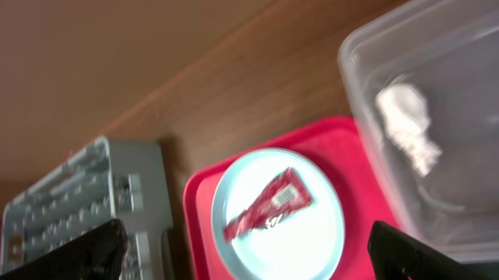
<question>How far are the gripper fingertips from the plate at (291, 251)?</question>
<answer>about 249 millimetres</answer>
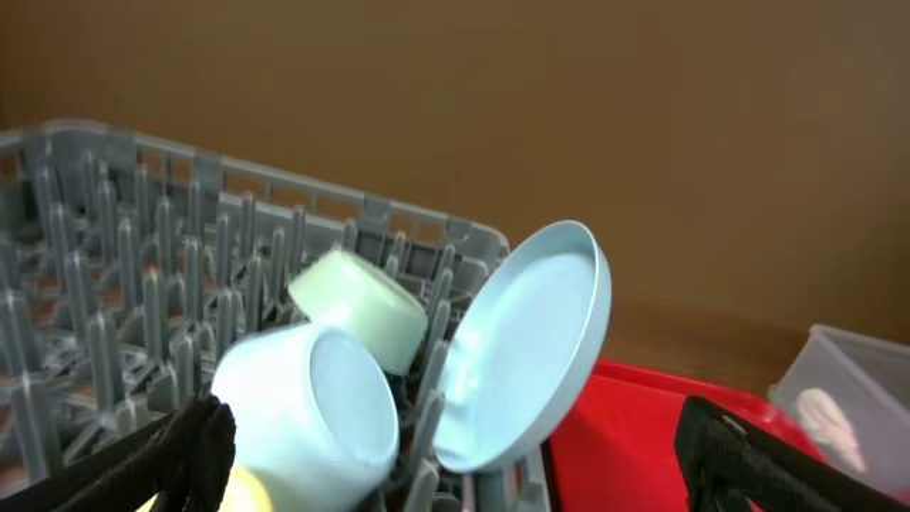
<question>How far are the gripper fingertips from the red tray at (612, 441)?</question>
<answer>about 378 millimetres</answer>
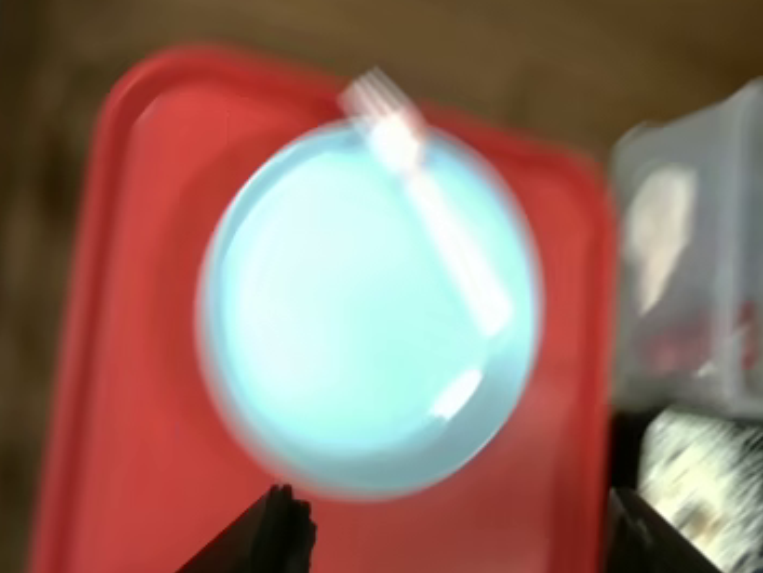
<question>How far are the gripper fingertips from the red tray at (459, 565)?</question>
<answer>about 316 millimetres</answer>
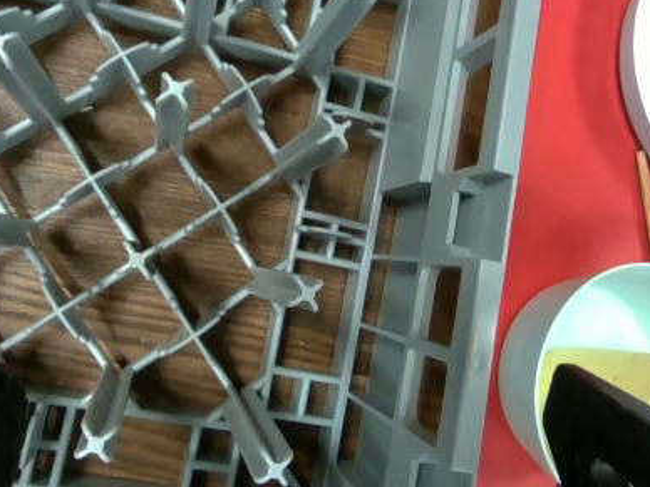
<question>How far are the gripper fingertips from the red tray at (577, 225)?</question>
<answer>about 257 millimetres</answer>
